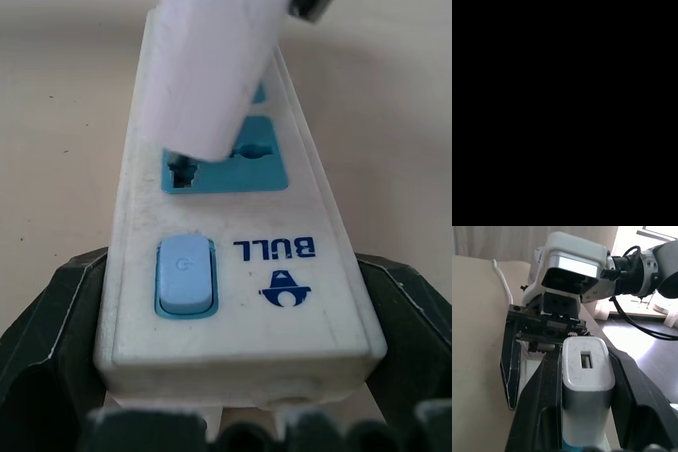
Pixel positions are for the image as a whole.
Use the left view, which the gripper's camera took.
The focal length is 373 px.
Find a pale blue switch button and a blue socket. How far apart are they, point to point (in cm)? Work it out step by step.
Pale blue switch button: at (184, 275), depth ≈ 7.5 cm
Blue socket: at (226, 167), depth ≈ 9.7 cm
Offset in the image plane ≈ 2.7 cm
Depth offset = 9.7 - 7.5 = 2.2 cm
Total distance = √(offset in the image plane² + depth offset²) = √(2.7² + 2.2²) = 3.5 cm
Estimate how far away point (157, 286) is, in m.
0.076
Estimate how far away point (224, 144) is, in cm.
9.1
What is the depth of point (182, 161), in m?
0.097
